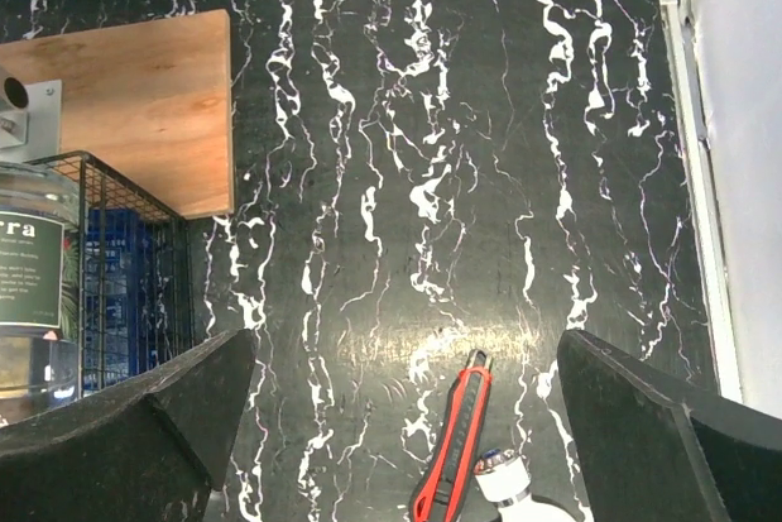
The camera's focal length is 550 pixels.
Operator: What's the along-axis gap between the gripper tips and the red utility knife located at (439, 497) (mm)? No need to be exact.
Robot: ~56 mm
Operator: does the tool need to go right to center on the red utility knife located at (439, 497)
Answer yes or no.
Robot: Yes
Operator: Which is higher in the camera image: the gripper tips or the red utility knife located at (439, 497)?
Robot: The gripper tips
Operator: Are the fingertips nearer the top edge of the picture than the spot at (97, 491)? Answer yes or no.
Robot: Yes
